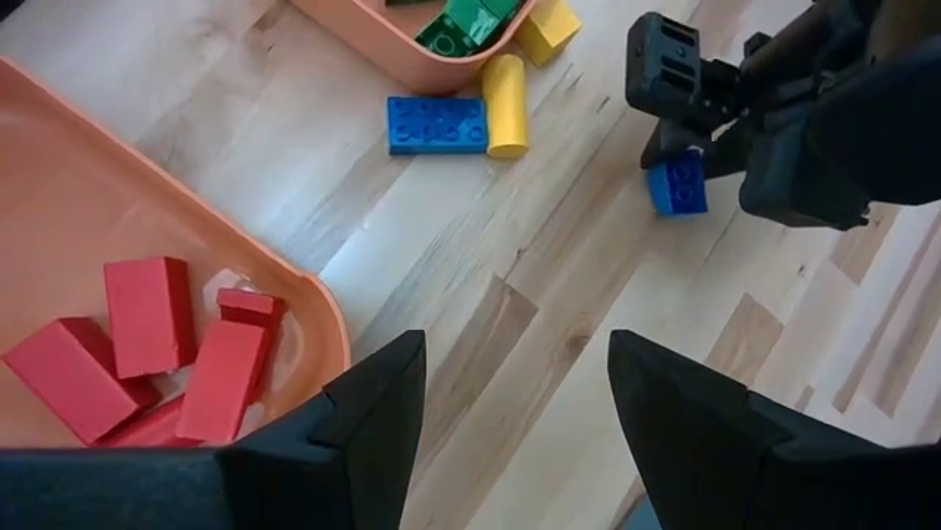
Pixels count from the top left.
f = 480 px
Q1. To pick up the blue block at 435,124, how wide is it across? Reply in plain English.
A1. The width of the blue block at 435,124 is 1.4 inches.

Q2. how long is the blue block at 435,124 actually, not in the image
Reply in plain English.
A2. The longest side of the blue block at 435,124 is approximately 2.5 inches.

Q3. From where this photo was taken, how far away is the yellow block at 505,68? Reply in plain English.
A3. The z-distance from the camera to the yellow block at 505,68 is 12.3 inches.

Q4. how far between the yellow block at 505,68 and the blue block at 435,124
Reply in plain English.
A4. In the real scene, the yellow block at 505,68 and the blue block at 435,124 are separated by 2.3 inches, point to point.

